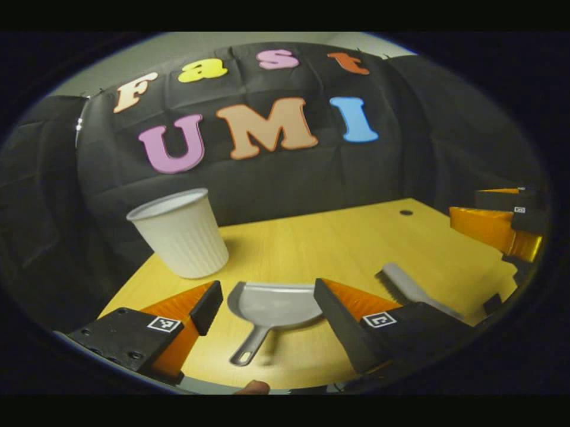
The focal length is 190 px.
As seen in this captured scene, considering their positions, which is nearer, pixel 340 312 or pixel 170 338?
pixel 170 338

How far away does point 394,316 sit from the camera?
72 mm

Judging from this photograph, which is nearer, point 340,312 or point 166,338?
point 166,338

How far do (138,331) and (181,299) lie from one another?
5.2 cm

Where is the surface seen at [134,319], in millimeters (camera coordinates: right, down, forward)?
(-76, 64, 58)

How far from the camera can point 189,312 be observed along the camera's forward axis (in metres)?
0.086

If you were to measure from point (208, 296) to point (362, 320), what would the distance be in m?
0.102

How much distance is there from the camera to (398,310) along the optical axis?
0.252 feet

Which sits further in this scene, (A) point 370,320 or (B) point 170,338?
(A) point 370,320

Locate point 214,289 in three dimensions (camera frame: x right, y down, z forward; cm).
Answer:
(-5.4, 6.8, 12.9)

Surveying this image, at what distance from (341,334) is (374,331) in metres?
0.026

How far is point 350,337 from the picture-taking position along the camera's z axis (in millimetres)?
71

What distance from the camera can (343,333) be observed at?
0.263ft

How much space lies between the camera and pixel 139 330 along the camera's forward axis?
51 mm

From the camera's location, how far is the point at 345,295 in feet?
0.371

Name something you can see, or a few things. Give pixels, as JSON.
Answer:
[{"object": "grey dustpan", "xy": [274, 309]}, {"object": "broom", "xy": [410, 289]}, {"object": "white ribbed garbage bin", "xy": [180, 240]}, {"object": "yellow desktop", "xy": [300, 243]}]

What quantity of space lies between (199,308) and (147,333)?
0.147 ft

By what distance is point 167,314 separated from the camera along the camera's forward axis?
0.078 m
